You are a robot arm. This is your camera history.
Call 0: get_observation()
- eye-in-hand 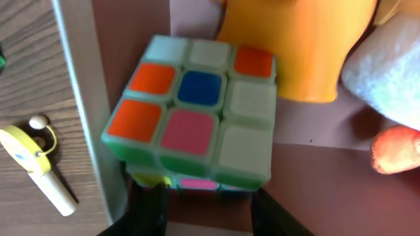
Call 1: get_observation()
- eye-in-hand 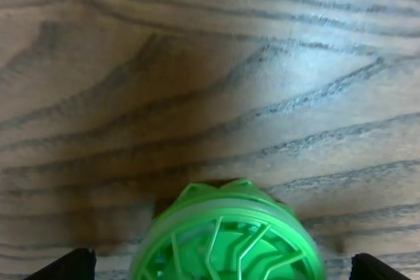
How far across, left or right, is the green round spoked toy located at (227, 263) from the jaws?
right: 0.002 metres
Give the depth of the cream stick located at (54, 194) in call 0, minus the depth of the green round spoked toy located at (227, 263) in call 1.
0.120 metres
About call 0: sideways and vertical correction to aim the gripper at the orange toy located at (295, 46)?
right: 0.035 metres and up: 0.061 metres
